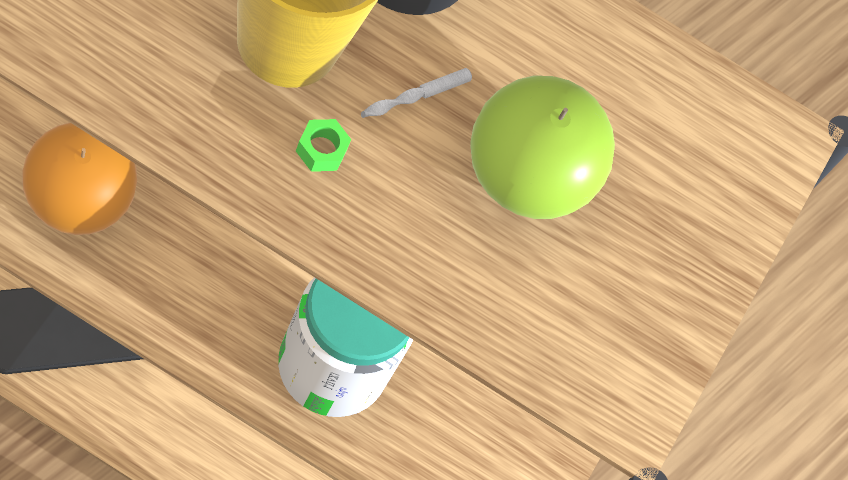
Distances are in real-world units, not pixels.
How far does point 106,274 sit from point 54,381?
27.4 cm

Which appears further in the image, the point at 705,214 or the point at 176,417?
the point at 176,417

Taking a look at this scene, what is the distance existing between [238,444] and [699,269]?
1.912 feet

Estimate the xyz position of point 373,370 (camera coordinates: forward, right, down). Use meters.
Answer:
(1.246, -0.032, 0.083)

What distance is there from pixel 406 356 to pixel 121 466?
12.79 inches

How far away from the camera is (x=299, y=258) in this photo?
107.3cm

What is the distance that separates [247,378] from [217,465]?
0.274 metres

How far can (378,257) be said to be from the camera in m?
1.084

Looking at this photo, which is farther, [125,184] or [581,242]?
[125,184]

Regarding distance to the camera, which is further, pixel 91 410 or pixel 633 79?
pixel 91 410

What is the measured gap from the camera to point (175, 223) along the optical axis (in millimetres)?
1362

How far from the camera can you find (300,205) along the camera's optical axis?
1086 mm

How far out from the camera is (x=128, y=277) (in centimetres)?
133.9

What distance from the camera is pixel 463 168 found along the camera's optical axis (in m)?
1.116

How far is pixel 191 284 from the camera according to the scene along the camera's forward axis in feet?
4.418

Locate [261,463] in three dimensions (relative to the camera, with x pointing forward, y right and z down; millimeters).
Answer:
(1592, -132, 182)

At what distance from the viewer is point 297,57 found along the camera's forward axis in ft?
3.504
